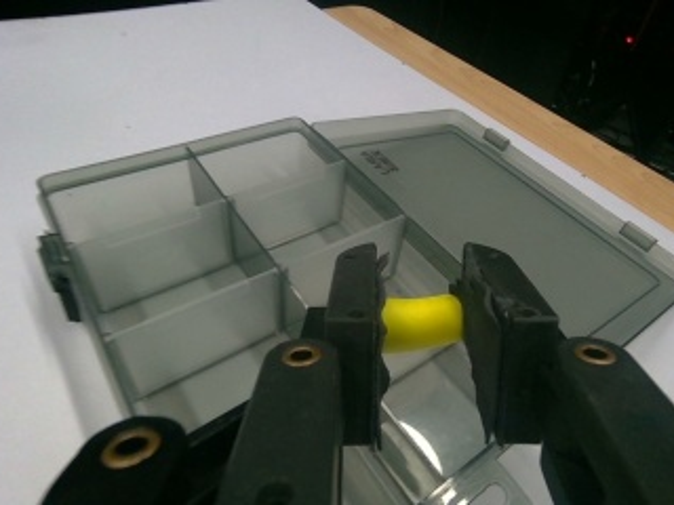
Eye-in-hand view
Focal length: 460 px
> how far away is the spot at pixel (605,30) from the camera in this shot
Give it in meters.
Around 1.45m
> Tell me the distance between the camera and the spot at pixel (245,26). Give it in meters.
Around 0.45m
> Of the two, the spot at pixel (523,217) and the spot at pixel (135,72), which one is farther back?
The spot at pixel (135,72)
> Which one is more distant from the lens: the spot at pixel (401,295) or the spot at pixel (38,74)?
The spot at pixel (38,74)
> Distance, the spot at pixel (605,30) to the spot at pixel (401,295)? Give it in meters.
Around 1.69m
